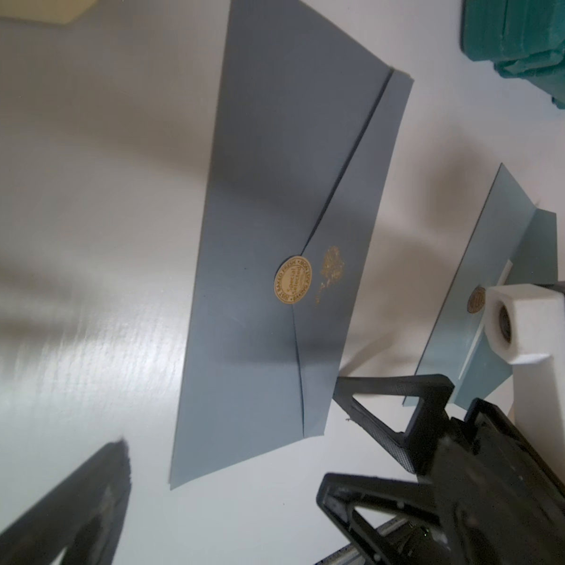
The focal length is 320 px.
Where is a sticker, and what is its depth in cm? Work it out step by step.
Pixel: (293, 280)
Edge pixels: (280, 299), (306, 259)
Apparent size = √((306 − 280)² + (299 − 259)²) = 48 px
Actual size ≈ 2.5 cm
Depth = focal length × actual size / apparent size = 320 × 2.5 / 48 = 16.7 cm
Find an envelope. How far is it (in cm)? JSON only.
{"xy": [287, 244], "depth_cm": 16.3}
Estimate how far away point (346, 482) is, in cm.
15.6
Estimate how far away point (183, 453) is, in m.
0.166
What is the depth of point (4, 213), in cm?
9.8
